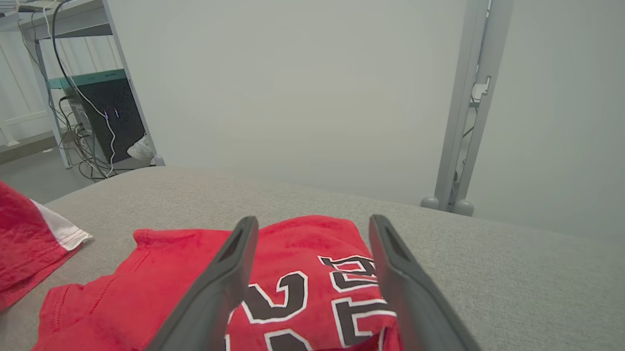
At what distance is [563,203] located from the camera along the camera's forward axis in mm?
535

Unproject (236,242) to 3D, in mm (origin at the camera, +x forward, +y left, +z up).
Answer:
(90, 25, -22)

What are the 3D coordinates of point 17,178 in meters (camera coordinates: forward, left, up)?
(1.625, 1.820, -0.012)

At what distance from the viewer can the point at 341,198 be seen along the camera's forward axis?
0.418 m

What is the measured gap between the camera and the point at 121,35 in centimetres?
87.1

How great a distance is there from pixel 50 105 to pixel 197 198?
1779 millimetres

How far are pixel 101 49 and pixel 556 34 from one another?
309.5cm

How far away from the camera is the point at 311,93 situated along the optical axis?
26.70 inches

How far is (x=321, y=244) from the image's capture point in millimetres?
230

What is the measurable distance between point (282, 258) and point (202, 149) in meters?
0.809

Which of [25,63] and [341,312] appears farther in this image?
[25,63]

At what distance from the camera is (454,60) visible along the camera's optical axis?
1.737 feet

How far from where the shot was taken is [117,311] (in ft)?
0.644

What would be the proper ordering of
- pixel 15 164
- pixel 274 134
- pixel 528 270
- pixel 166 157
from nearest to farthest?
1. pixel 528 270
2. pixel 274 134
3. pixel 166 157
4. pixel 15 164

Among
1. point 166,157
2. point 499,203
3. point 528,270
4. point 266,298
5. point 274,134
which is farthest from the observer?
point 166,157

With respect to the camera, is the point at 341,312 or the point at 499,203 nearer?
the point at 341,312

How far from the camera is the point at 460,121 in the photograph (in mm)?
567

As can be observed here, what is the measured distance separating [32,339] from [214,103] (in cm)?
71.0

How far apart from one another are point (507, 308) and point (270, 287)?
190mm

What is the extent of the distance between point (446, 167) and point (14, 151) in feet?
9.511

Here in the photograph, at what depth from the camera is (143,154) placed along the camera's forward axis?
1.485 meters

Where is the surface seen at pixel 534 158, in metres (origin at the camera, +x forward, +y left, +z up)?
(0.533, -0.426, 0.033)

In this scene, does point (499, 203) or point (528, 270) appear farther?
point (499, 203)
